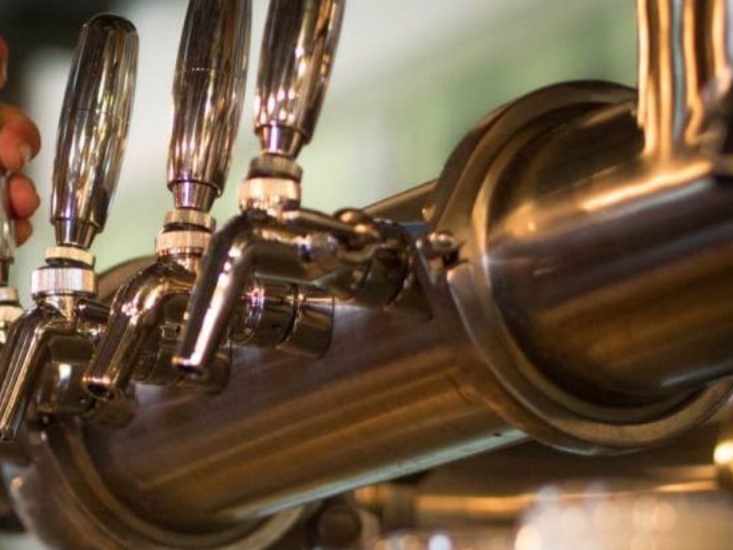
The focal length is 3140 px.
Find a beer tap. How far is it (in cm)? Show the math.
Location: (75, 224)
Edge pixels: (14, 435), (120, 19)
Apparent size = √((120 − 14)² + (435 − 19)²) = 429 px
Actual size ≈ 17.5 cm
Depth = focal length × actual size ÷ apparent size = 3140 × 17.5 ÷ 429 = 128.1 cm
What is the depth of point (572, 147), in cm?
112.1
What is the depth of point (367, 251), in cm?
114.3
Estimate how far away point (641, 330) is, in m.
1.09
